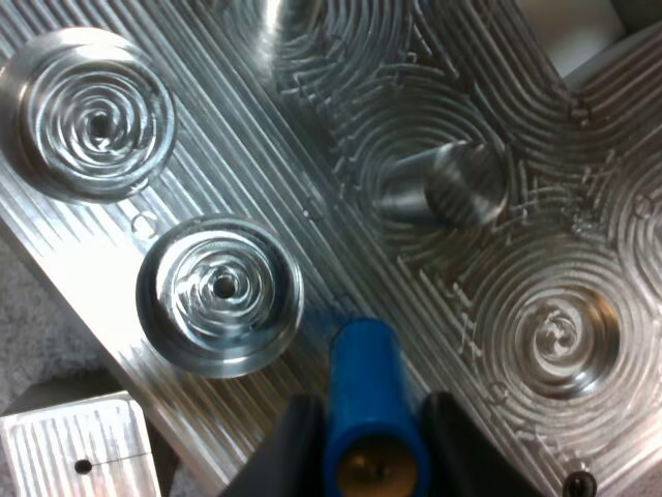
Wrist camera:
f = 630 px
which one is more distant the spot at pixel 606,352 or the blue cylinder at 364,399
The spot at pixel 606,352.
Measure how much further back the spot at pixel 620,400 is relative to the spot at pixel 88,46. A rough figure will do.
About 27 millimeters.
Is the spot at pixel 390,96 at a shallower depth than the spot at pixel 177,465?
Yes.
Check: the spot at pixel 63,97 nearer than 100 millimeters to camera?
No.
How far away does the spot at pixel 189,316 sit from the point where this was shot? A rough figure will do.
About 158 millimeters.
